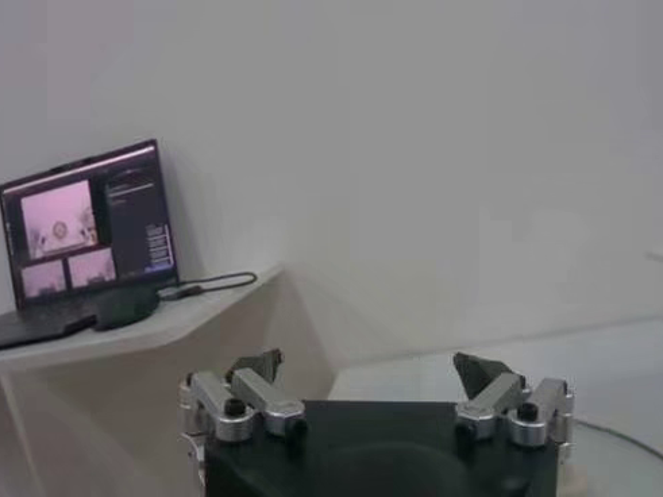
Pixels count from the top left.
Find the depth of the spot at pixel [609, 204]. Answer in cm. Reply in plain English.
The distance from the camera to the spot at pixel [609, 204] is 63.9 centimeters.
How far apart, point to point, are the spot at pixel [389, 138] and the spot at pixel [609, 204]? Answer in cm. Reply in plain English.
In the real scene, the spot at pixel [389, 138] and the spot at pixel [609, 204] are separated by 34.6 centimeters, point to point.
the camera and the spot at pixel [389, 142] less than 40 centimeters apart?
nope
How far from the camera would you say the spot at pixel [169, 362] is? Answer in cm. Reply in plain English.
From the viewpoint of this photo, the spot at pixel [169, 362] is 86.9 centimeters away.
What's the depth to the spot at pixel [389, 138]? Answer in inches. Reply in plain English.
Along the camera's viewing axis, the spot at pixel [389, 138] is 27.7 inches out.
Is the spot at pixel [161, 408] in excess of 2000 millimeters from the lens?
nope
